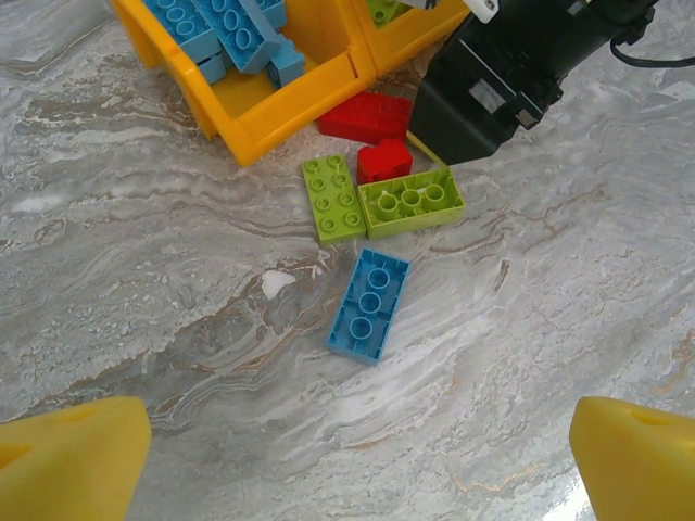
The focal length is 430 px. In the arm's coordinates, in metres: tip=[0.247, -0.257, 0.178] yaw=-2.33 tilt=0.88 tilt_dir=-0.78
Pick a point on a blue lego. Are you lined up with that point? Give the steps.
Blue lego: pixel (363, 322)
Going straight down, the gripper lands at: (353, 444)
Error right in the image ≈ 0.005 m
Error up in the image ≈ 0.066 m
Image right, in the arm's axes = (cos(yaw), sin(yaw)) = (cos(-2.33), sin(-2.33)) = (-0.688, -0.725)
Image up, in the arm's axes = (-sin(yaw), cos(yaw)) = (0.725, -0.688)
Move = error right × image right + error up × image up = 0.005 × (-0.688, -0.725) + 0.066 × (0.725, -0.688) = (0.044, -0.049) m
Target = tip + move = (0.247, -0.257) + (0.044, -0.049) = (0.291, -0.306) m
Length of the move = √(0.044² + (-0.049)²) = 0.066 m
Lined up (within 0.02 m)? 0.066 ≥ 0.02, so no
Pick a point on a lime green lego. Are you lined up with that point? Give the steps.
Lime green lego: pixel (337, 211)
Going straight down, the gripper lands at: (353, 444)
Error right in the image ≈ -0.011 m
Error up in the image ≈ 0.145 m
Image right, in the arm's axes = (cos(yaw), sin(yaw)) = (cos(-2.33), sin(-2.33)) = (-0.688, -0.725)
Image up, in the arm's axes = (-sin(yaw), cos(yaw)) = (0.725, -0.688)
Move = error right × image right + error up × image up = -0.011 × (-0.688, -0.725) + 0.145 × (0.725, -0.688) = (0.113, -0.092) m
Target = tip + move = (0.247, -0.257) + (0.113, -0.092) = (0.360, -0.349) m
Length of the move = √(0.113² + (-0.092)²) = 0.146 m
Lined up (within 0.02 m)? 0.146 ≥ 0.02, so no
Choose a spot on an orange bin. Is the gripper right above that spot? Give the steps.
Orange bin: pixel (254, 116)
Going straight down, the gripper lands at: (353, 444)
Error right in the image ≈ -0.063 m
Error up in the image ≈ 0.191 m
Image right, in the arm's axes = (cos(yaw), sin(yaw)) = (cos(-2.33), sin(-2.33)) = (-0.688, -0.725)
Image up, in the arm's axes = (-sin(yaw), cos(yaw)) = (0.725, -0.688)
Move = error right × image right + error up × image up = -0.063 × (-0.688, -0.725) + 0.191 × (0.725, -0.688) = (0.182, -0.086) m
Target = tip + move = (0.247, -0.257) + (0.182, -0.086) = (0.429, -0.343) m
Length of the move = √(0.182² + (-0.086)²) = 0.201 m
Lined up (within 0.02 m)? 0.201 ≥ 0.02, so no
